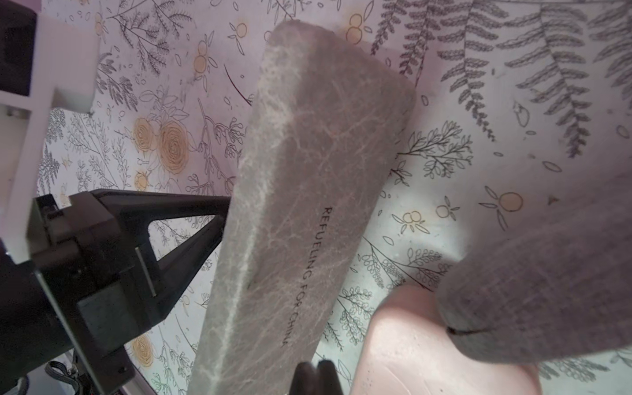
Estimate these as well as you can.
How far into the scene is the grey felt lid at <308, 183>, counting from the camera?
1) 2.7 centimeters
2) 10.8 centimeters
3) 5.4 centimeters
2

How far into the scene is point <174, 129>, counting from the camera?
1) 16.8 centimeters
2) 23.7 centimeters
2

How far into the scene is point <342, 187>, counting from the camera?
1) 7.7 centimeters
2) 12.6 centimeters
2

